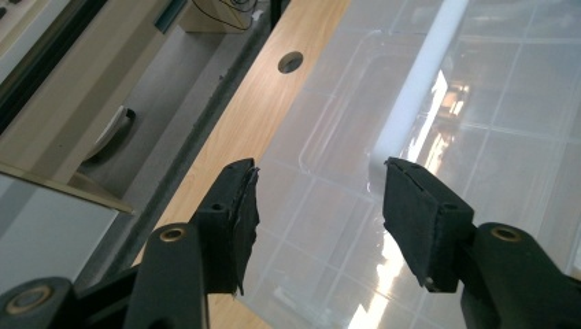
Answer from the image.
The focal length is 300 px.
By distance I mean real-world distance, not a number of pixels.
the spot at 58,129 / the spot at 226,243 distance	1.38 m
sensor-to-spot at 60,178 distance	1.18 m
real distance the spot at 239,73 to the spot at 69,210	0.97 m
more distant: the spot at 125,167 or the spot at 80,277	The spot at 125,167
